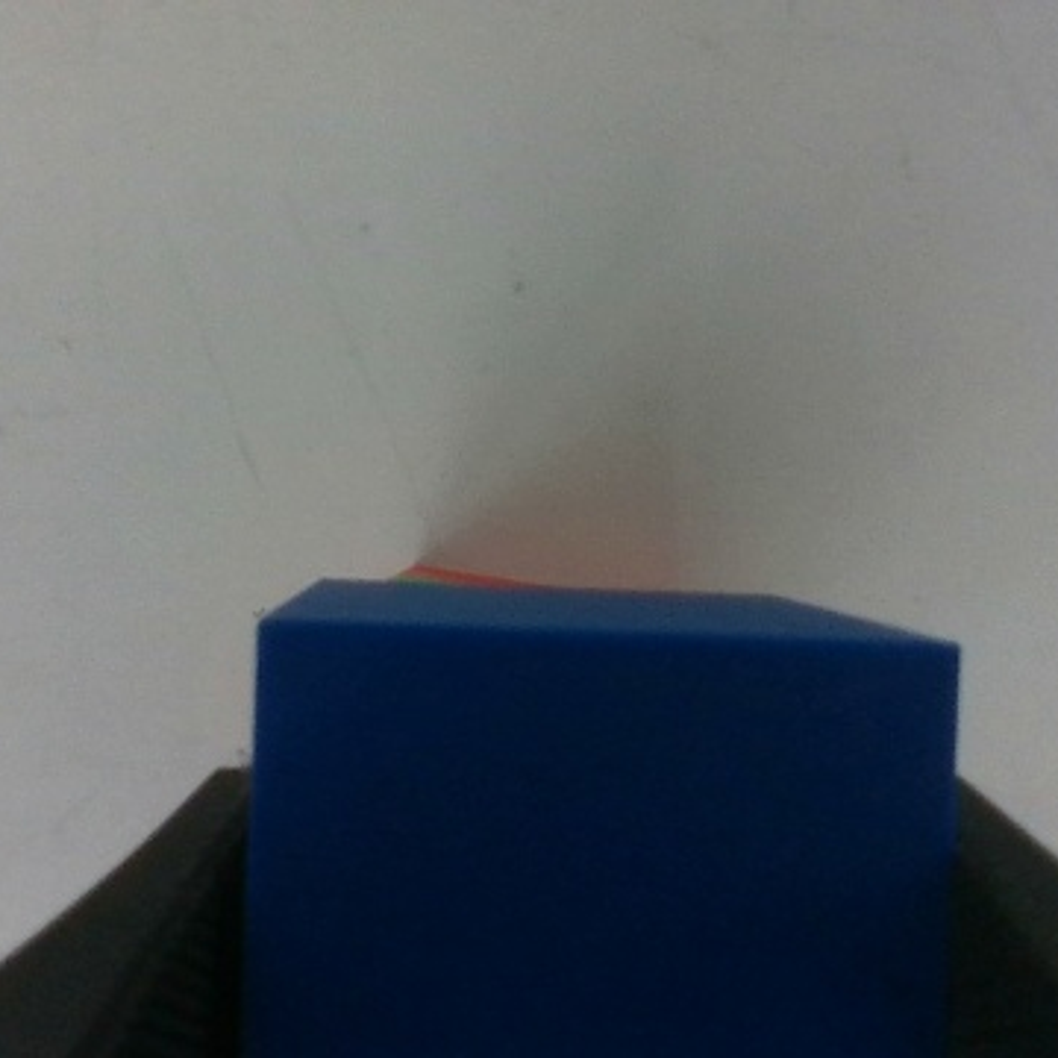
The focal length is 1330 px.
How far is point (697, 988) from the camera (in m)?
0.104
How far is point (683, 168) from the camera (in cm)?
24.5
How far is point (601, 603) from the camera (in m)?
0.154
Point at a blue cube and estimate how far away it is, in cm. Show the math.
Pixel: (603, 789)
Endpoints: (250, 818), (952, 834)
Apparent span = √((952 - 250)² + (834 - 818)²) = 702 px
True span ≈ 5.4 cm
Depth = focal length × true span / apparent span = 1330 × 5.4 / 702 = 10.2 cm
